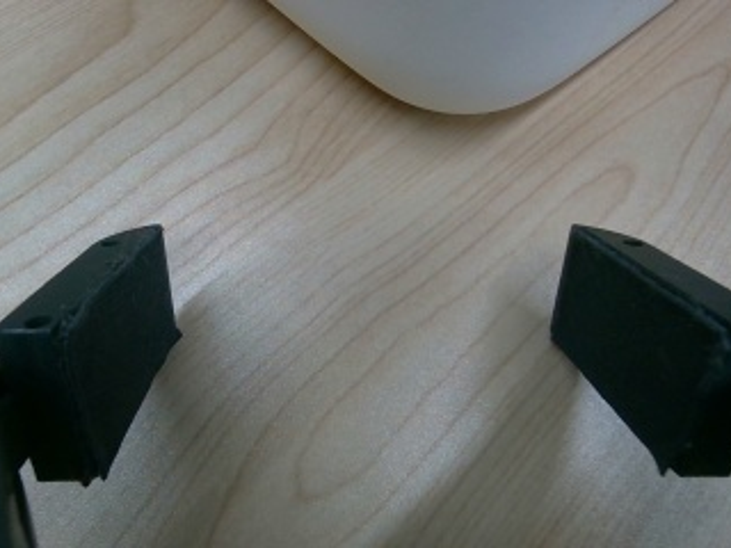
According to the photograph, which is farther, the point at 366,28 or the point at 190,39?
the point at 190,39

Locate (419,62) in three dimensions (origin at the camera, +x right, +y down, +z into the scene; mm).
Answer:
(11, -45, 106)

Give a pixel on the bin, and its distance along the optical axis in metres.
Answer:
(471, 51), 0.100 metres

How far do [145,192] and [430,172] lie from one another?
0.07 metres

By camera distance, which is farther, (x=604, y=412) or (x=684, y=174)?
(x=684, y=174)

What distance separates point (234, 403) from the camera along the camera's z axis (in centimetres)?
9.4

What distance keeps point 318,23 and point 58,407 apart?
102 millimetres

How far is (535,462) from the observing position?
0.10m

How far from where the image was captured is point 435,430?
3.76 inches

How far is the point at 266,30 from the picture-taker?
0.14 m

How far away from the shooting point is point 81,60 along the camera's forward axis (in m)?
0.13

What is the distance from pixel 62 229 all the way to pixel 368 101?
0.262 ft

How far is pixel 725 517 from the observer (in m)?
0.09

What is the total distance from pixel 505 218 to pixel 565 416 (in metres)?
0.04

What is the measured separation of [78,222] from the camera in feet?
0.35

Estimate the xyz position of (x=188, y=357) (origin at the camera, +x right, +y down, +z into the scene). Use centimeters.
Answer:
(-3.6, 1.7, 9.7)

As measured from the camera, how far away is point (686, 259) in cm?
11.6

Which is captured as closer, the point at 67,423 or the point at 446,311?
the point at 67,423
